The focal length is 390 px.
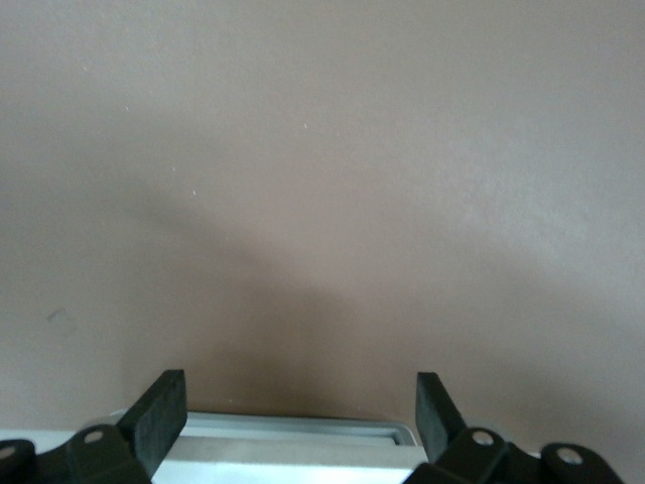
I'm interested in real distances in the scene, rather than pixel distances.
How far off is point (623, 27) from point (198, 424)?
19.54 inches

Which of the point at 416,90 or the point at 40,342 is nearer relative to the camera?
the point at 416,90

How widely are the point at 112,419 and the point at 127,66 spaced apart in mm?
312

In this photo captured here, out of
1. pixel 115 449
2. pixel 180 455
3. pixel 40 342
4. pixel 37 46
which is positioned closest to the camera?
pixel 115 449

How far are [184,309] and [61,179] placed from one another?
0.495 ft

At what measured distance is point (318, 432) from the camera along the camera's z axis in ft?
1.213

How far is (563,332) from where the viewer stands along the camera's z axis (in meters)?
0.369

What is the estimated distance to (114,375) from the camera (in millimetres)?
370

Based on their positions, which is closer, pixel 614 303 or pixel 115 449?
pixel 115 449

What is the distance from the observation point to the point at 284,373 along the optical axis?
37.3 cm

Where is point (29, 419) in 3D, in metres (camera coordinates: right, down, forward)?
(-0.289, 0.170, 0.379)

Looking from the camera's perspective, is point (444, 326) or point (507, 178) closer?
point (507, 178)

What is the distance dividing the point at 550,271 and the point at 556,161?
0.099 meters

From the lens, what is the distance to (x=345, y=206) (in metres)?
0.339

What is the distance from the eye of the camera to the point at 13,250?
34.2 cm

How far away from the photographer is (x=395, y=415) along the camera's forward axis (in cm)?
38.6

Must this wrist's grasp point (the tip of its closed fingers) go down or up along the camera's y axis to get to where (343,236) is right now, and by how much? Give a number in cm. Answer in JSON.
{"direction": "up", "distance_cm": 7.1}

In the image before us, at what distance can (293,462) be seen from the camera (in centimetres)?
21.0

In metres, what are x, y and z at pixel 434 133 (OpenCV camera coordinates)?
(0.091, -0.094, 0.327)

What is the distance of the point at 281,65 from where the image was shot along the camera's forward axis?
313mm

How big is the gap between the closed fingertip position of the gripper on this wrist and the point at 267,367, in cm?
21.8

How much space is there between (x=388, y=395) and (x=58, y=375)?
0.317 metres

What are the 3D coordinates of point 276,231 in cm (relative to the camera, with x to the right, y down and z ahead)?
(-4.3, -1.3, 34.2)

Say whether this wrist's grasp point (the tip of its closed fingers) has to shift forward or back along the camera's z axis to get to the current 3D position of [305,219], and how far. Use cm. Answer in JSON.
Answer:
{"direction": "forward", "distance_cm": 17.6}

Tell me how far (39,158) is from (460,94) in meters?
0.355

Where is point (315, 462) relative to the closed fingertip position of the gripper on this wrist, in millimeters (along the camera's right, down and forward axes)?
(5, 56, 48)

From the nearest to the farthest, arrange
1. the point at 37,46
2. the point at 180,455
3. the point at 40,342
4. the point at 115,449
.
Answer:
the point at 115,449
the point at 180,455
the point at 37,46
the point at 40,342
